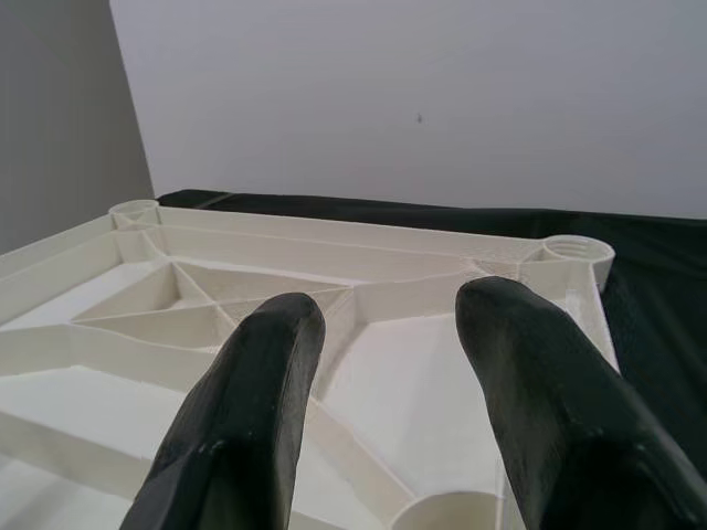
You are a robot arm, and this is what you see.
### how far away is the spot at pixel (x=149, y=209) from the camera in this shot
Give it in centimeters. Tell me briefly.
In this image, the depth of the spot at pixel (x=149, y=209) is roughly 43.6 cm.

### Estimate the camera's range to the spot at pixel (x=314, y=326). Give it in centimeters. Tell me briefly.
In this image, the depth of the spot at pixel (x=314, y=326) is roughly 9.0 cm.

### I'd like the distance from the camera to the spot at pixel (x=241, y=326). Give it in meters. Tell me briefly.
From the viewpoint of this photo, the spot at pixel (x=241, y=326) is 0.080 m away.

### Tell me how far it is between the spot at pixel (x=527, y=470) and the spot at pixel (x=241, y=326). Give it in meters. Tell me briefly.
Straight-line distance, the spot at pixel (x=527, y=470) to the spot at pixel (x=241, y=326): 0.052 m.

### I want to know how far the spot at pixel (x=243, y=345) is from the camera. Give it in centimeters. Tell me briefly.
Looking through the camera, the spot at pixel (x=243, y=345) is about 7.1 cm away.

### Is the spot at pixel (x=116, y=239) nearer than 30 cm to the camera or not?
no

